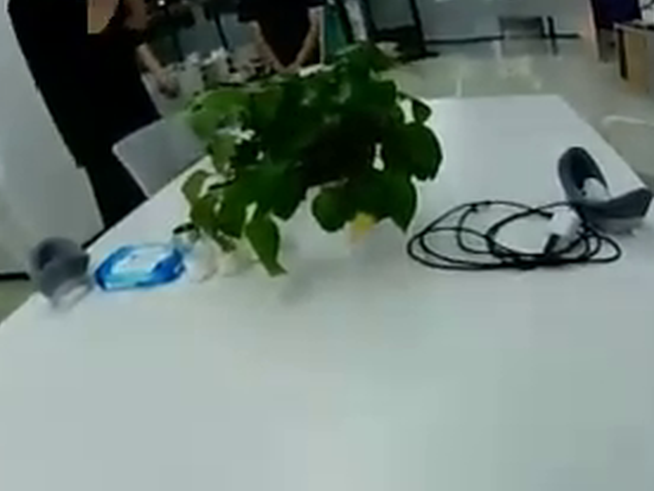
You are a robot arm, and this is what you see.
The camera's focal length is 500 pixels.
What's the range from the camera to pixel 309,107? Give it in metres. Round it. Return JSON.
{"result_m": 0.65}

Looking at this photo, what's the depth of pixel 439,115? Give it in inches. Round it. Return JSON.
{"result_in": 60}

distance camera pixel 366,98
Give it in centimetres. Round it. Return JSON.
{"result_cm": 66}

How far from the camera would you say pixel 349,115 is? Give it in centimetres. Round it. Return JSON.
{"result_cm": 65}

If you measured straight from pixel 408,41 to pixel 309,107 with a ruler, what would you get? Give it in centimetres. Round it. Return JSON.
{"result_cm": 652}

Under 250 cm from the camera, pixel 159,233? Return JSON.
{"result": true}

